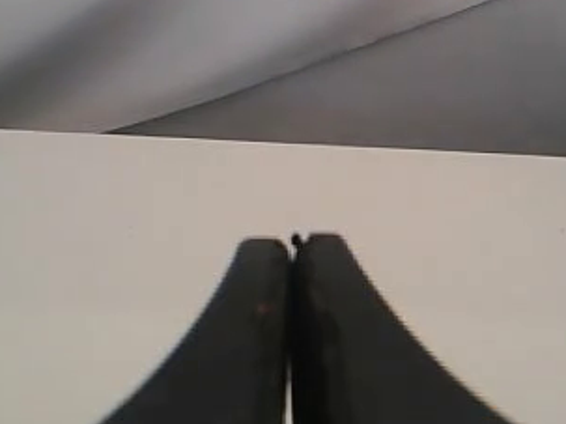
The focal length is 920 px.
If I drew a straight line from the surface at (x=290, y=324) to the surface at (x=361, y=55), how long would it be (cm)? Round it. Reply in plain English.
Roughly 82 centimetres.
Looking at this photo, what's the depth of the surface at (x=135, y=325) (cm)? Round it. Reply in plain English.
Depth: 52 centimetres.
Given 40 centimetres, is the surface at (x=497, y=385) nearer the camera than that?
No
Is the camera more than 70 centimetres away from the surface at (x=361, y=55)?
Yes
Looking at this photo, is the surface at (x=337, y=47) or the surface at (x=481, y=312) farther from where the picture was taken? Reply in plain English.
Probably the surface at (x=337, y=47).
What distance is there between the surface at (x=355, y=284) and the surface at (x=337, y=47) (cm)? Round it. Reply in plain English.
roughly 79 centimetres
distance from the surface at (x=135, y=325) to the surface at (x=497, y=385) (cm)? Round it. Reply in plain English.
~20 centimetres
